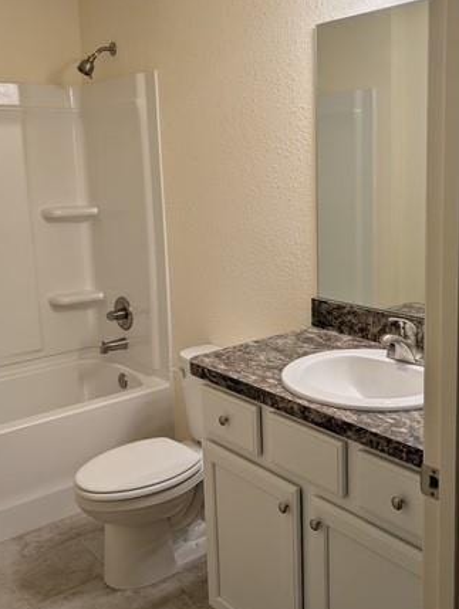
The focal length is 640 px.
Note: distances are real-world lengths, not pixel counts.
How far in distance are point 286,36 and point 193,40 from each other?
1.91ft

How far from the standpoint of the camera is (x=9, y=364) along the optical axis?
337 centimetres

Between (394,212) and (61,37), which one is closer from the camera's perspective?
(394,212)

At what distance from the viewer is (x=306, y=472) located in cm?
155

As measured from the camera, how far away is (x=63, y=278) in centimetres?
349

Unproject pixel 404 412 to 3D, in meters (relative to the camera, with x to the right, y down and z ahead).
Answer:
(0.39, 0.24, 1.43)

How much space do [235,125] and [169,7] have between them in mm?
686

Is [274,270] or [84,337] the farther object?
[84,337]

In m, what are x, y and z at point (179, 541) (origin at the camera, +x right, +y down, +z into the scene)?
(-0.19, 0.92, 2.59)

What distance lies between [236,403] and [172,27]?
69.4 inches

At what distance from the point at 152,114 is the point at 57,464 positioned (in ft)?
5.20

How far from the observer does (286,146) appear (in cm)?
225

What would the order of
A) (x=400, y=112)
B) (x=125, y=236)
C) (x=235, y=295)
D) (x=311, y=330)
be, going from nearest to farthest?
(x=400, y=112), (x=311, y=330), (x=235, y=295), (x=125, y=236)

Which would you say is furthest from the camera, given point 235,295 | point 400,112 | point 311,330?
point 235,295

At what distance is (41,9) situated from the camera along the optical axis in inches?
129

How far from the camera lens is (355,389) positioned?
1827 mm

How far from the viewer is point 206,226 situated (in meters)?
2.71

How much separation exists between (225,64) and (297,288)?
92 centimetres

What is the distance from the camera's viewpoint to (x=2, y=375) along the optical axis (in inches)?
131

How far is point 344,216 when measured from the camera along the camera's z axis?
2.09 metres

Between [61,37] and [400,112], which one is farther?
[61,37]

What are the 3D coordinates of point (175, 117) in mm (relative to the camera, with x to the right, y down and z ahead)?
(-234, -816, 2776)

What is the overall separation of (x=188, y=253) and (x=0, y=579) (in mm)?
1445
